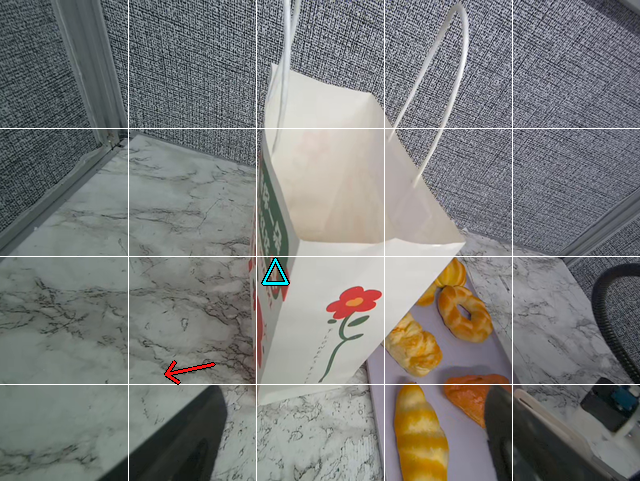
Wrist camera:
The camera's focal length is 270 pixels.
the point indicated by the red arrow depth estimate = 31.0 cm
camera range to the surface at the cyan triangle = 17.4 cm
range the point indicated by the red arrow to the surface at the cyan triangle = 22.7 cm
